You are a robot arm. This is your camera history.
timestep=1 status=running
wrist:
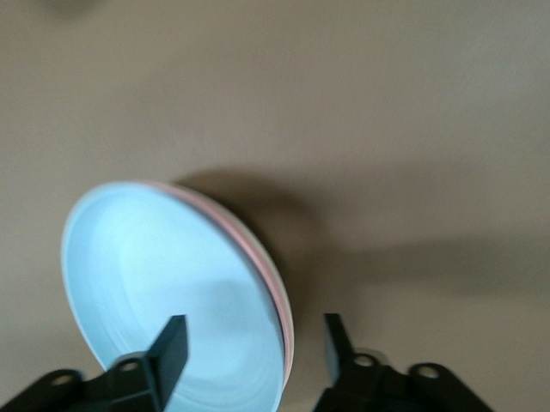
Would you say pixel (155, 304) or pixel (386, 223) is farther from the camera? Pixel (155, 304).
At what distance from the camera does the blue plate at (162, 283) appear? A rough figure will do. About 24 centimetres.
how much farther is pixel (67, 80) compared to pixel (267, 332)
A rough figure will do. About 6 centimetres.
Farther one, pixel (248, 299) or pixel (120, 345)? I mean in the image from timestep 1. Pixel (120, 345).
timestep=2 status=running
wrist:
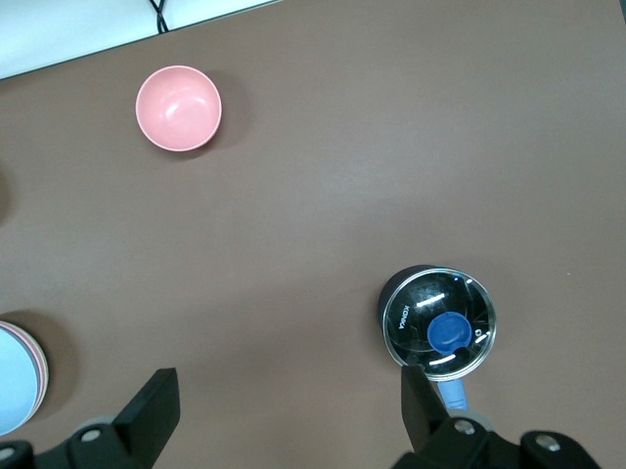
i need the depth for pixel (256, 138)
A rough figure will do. About 64 centimetres.
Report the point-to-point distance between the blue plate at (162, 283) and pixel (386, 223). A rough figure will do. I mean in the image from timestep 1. About 16 centimetres.
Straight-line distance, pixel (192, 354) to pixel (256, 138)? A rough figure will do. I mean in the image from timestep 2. About 39 centimetres.
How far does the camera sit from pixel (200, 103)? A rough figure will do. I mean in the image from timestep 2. About 64 centimetres.
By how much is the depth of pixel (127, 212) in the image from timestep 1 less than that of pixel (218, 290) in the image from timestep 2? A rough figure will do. 43 centimetres.
